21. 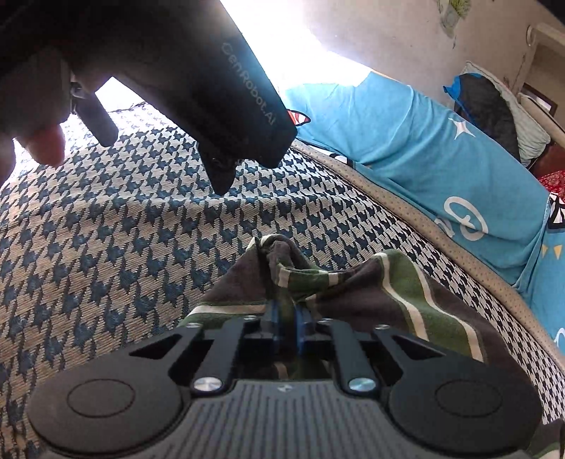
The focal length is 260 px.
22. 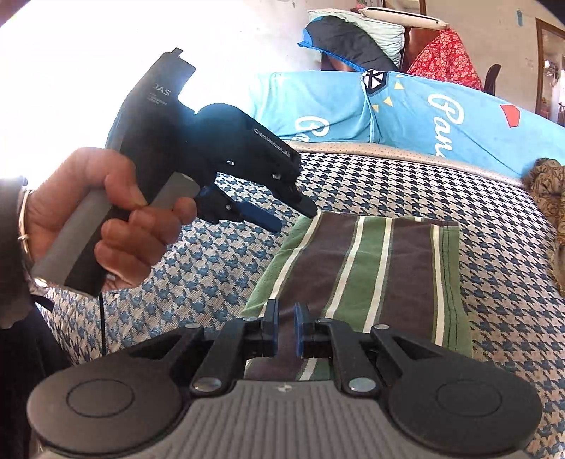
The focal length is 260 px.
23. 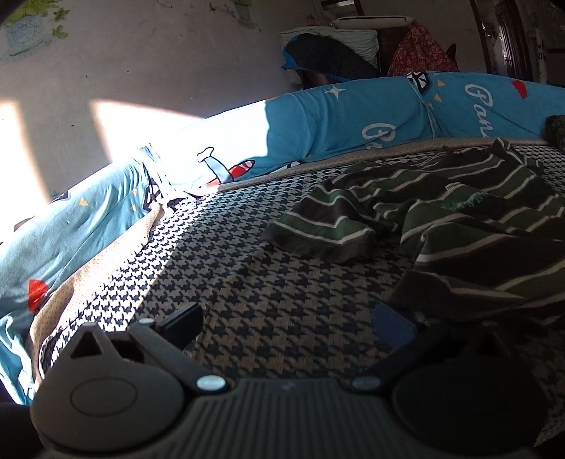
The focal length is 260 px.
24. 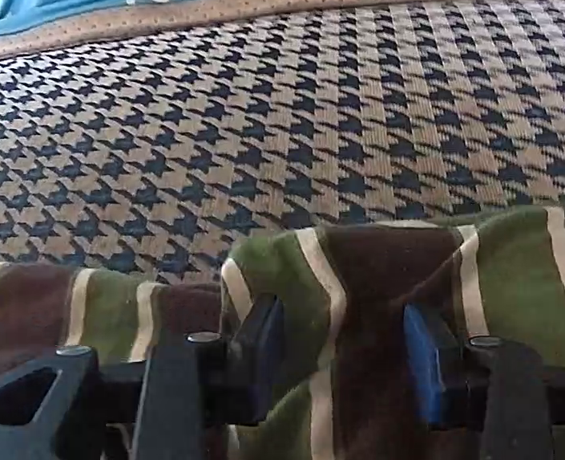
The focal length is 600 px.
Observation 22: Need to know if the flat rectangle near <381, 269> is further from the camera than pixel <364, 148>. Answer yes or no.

No.

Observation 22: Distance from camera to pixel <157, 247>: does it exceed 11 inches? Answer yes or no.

No.

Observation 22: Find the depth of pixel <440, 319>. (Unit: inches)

That's 6.4 inches.

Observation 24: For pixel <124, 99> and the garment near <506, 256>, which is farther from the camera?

Pixel <124, 99>, it's more distant.

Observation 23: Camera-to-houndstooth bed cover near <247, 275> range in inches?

It's about 11.8 inches away.

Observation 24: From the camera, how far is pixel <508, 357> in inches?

It's about 3.5 inches away.

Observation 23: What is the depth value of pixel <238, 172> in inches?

Depth: 23.4 inches.

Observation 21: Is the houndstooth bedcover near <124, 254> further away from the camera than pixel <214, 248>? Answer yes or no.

No.

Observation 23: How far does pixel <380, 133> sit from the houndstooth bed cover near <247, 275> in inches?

It comes to 16.8 inches.

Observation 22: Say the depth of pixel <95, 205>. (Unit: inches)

The depth is 4.8 inches.

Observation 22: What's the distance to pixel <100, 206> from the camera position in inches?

About 4.9 inches.

